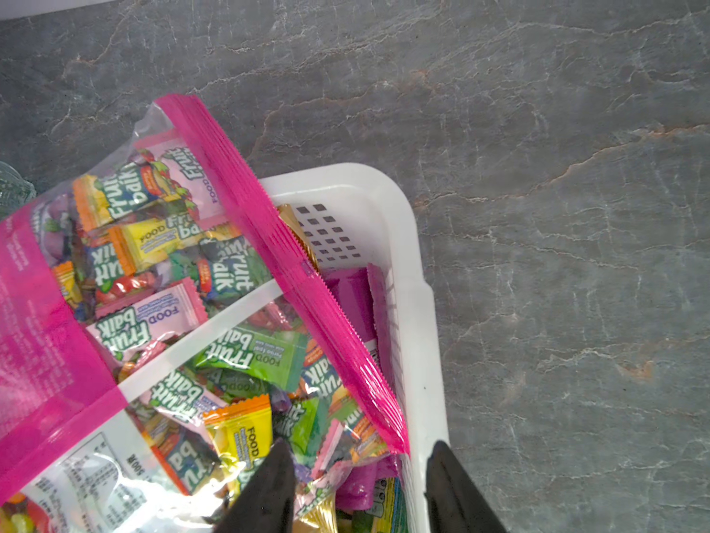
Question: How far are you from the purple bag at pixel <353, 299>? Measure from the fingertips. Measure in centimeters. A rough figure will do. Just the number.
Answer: 10

